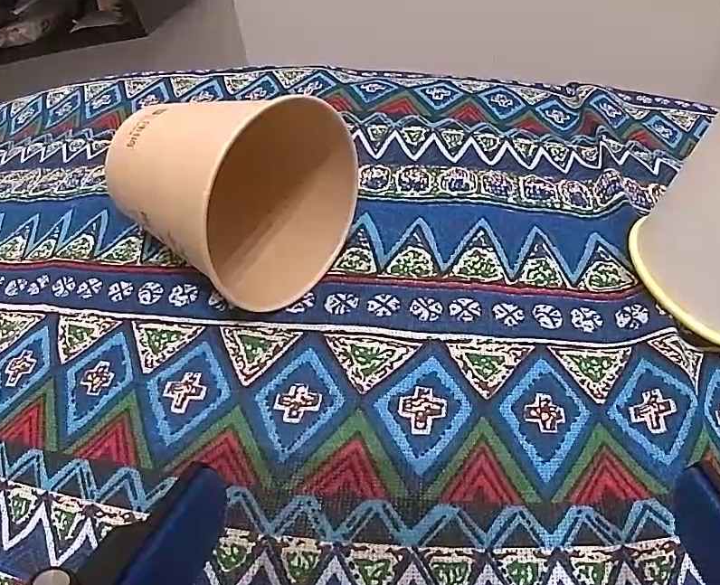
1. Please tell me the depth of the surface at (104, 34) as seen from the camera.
0.701 m.
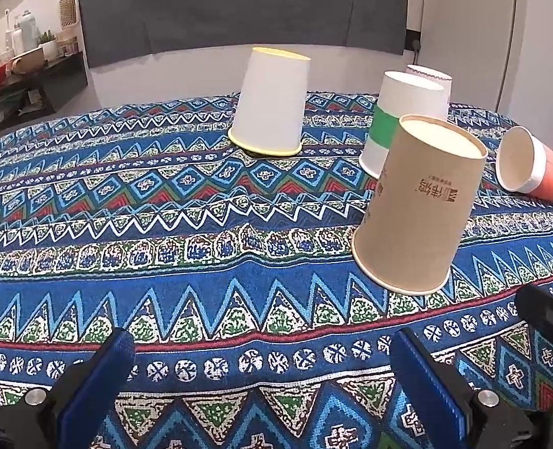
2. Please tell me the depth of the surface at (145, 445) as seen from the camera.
0.099 m.
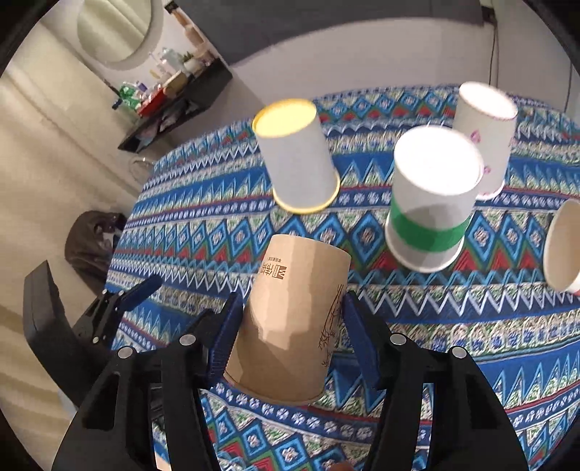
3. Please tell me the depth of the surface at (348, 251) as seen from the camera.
0.191 m.
